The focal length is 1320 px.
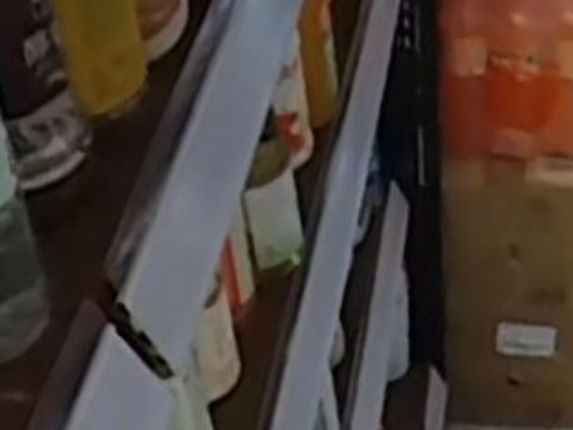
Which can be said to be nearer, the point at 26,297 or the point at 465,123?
the point at 26,297

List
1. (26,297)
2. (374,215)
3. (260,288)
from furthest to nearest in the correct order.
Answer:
(374,215) → (260,288) → (26,297)

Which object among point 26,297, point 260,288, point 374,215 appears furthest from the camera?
point 374,215

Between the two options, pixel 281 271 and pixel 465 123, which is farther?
pixel 465 123

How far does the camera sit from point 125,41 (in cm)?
57.6

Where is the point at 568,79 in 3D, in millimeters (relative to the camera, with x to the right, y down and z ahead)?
(343, -166, 1585)

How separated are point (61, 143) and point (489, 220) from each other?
4.299 feet

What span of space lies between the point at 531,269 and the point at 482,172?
15.7cm

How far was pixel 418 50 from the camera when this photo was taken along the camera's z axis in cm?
155.6

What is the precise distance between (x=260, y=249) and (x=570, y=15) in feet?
2.453

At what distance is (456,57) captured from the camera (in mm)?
1651

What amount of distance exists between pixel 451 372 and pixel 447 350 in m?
0.040

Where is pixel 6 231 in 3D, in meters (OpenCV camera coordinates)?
(-0.093, 0.006, 0.463)

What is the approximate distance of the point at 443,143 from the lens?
5.763 ft

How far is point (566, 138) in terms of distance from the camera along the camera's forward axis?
5.361 ft

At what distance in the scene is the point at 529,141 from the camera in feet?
5.489

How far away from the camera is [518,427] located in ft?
6.350

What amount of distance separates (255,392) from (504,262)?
3.020 feet

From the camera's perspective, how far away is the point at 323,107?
112.5 centimetres

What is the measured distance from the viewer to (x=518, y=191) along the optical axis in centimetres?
172.7

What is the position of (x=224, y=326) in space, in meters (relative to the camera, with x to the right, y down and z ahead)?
(-0.039, 0.073, 0.874)

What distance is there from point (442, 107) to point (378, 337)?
0.334 metres

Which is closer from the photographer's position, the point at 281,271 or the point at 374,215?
the point at 281,271
